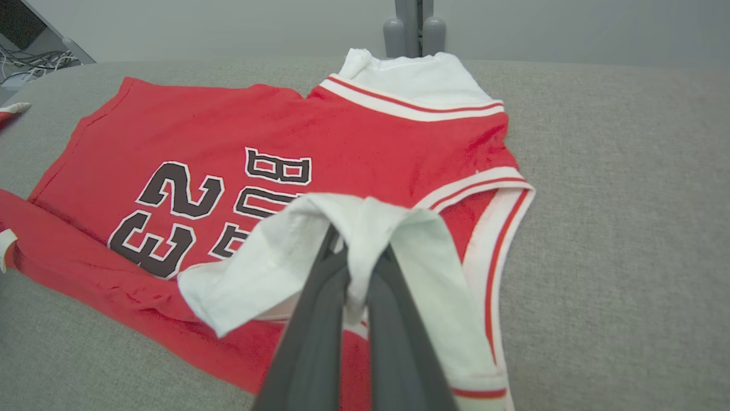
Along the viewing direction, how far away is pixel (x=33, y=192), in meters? 0.279 m
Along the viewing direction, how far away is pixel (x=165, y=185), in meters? 0.251 m
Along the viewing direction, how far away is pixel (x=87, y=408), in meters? 0.181 m
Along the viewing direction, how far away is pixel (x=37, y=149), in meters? 0.329 m
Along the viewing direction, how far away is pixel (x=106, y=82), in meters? 0.387 m
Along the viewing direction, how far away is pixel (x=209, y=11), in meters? 0.605 m
